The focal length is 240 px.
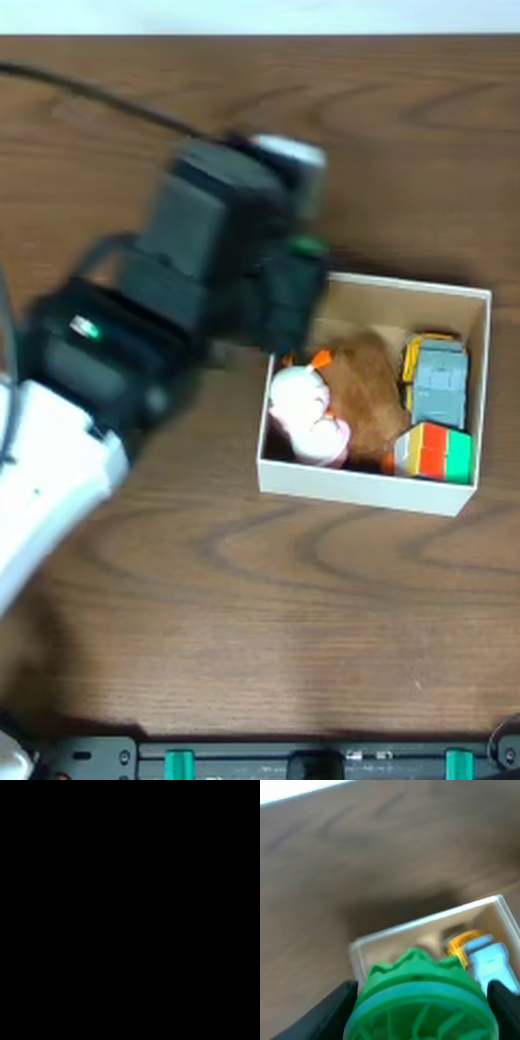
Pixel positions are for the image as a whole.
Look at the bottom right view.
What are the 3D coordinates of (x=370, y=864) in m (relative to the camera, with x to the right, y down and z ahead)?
(-0.032, -0.077, 0.408)

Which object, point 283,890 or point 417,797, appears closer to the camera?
point 283,890

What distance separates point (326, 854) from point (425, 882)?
6.86 inches

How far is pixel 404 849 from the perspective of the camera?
1.380 feet

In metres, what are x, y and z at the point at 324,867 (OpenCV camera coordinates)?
(-0.106, -0.070, 0.403)

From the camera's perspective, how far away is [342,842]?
0.422m

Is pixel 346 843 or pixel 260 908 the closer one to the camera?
pixel 260 908

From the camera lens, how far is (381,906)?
0.382 meters

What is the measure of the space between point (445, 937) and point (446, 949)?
0.024m

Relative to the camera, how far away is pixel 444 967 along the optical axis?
0.079m

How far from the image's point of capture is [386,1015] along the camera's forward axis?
0.071m

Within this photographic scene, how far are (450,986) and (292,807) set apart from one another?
470 mm

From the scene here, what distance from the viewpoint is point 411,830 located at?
0.435 m

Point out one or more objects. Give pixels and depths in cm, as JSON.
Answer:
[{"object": "round green toy", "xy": [416, 990], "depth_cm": 7.0}]

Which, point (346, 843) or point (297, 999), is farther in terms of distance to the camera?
point (346, 843)

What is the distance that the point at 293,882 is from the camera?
393 millimetres

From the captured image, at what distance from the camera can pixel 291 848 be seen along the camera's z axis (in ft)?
1.360
